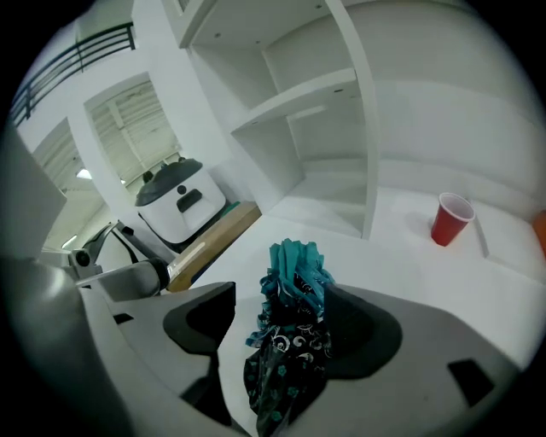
Query: does the surface at column 223, row 108 exceed 100 millimeters in distance from the camera
Result: yes
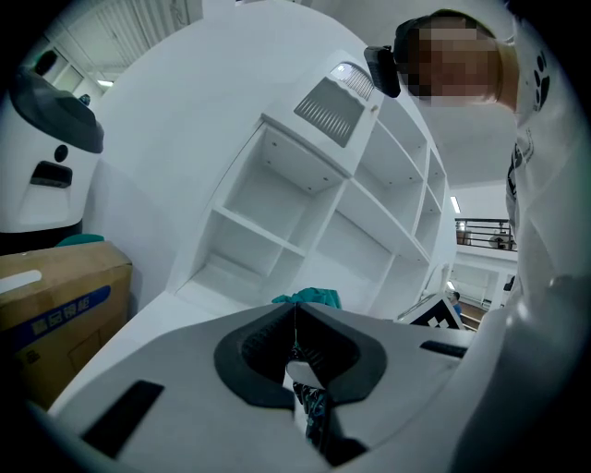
Query: does the surface at column 410, row 152 exceed 400 millimeters in distance from the camera
Result: yes
